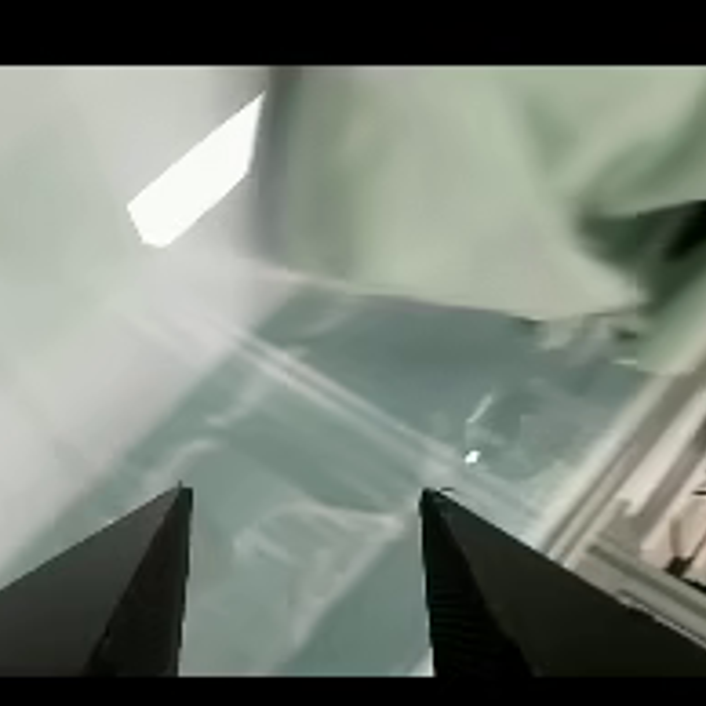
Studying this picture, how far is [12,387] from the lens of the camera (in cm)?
17.1

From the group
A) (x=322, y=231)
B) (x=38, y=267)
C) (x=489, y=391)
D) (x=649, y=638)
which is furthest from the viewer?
(x=489, y=391)

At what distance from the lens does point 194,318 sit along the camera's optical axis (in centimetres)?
20.1

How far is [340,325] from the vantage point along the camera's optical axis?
0.246 metres

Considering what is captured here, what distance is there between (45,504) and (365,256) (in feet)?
0.326

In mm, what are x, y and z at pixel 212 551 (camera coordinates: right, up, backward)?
(-40, -57, -249)

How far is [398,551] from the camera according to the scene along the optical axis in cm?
34.0

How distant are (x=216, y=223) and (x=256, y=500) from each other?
3.74 inches

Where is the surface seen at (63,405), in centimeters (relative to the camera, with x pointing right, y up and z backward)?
(-6.2, -1.1, -18.4)

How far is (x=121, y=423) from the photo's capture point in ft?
0.652

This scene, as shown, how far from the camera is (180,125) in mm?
171

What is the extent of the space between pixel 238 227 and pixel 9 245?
2.20 inches

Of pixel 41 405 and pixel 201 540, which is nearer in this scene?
pixel 41 405

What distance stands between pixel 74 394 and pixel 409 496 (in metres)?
0.170

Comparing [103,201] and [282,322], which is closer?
[103,201]

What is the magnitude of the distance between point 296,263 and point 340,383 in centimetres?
5.2

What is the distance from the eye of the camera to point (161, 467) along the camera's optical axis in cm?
21.7

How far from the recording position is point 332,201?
21.4 centimetres

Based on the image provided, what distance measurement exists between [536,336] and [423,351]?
0.258ft

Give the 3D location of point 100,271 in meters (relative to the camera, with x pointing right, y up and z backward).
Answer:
(-0.051, 0.016, -0.174)

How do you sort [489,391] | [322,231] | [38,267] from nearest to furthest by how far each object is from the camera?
[38,267] < [322,231] < [489,391]

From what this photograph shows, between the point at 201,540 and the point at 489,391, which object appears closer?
the point at 201,540

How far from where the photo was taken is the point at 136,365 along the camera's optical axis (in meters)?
0.194
